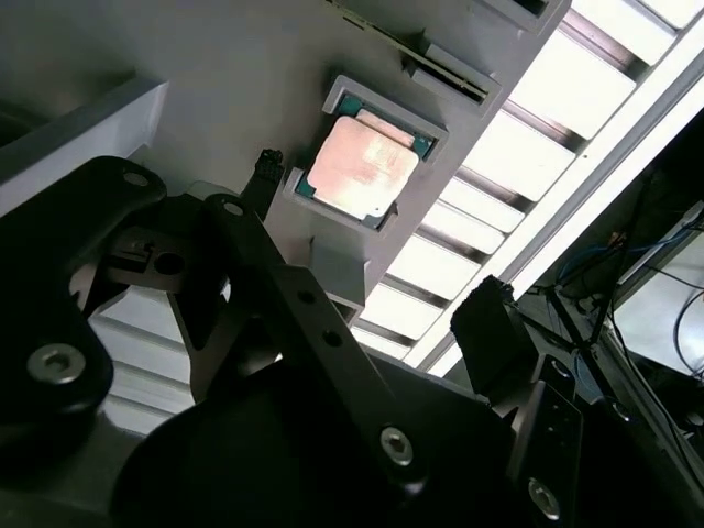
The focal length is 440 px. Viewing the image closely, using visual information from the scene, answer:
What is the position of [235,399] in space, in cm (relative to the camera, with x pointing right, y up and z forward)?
(-1.8, -2.2, 6.9)

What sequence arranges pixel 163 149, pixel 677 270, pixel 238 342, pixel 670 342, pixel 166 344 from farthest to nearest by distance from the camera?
pixel 670 342
pixel 677 270
pixel 166 344
pixel 163 149
pixel 238 342

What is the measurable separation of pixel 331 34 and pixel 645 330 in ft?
4.613

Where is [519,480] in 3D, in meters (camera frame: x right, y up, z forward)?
(0.026, -0.034, 0.067)

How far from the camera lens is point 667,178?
3.587ft

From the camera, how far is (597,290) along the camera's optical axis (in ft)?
4.210

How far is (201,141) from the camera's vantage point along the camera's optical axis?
0.213m

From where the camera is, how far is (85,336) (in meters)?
0.061

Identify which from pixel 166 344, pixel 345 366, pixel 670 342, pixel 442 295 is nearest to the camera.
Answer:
pixel 345 366

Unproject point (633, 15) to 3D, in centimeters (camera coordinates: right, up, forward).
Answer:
(12.3, 10.7, 18.7)

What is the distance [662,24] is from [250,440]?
23.6 centimetres

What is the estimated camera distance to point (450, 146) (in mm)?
213

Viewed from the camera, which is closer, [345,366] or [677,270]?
[345,366]

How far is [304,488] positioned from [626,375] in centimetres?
120.6

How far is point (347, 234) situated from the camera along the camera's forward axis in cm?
24.3

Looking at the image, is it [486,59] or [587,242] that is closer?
[486,59]

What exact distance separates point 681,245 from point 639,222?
4.34 inches

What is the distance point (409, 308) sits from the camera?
0.283 m

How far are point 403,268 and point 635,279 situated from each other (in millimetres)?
1148

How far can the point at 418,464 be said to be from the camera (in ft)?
0.203

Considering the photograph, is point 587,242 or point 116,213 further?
point 587,242

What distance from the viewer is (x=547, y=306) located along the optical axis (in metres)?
1.261

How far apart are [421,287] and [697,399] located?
1.817m
